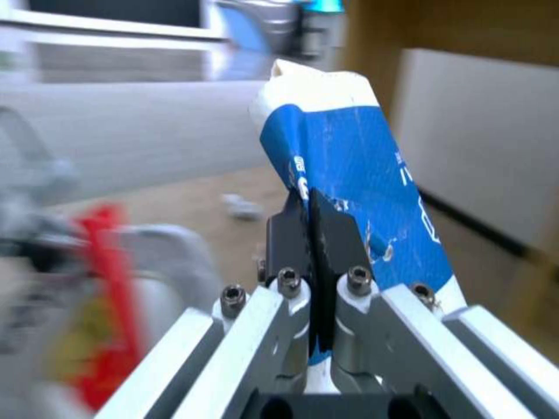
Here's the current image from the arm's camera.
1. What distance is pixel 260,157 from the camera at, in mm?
It's 1679 mm away.
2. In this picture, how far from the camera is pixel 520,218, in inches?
44.7 in.
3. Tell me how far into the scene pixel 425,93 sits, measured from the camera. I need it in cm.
Roughly 140.0 cm.
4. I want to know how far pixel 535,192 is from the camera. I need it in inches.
Pixel 535,192 sits about 42.8 in away.
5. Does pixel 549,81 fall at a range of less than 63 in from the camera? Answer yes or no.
Yes
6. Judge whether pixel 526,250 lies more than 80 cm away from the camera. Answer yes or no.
Yes
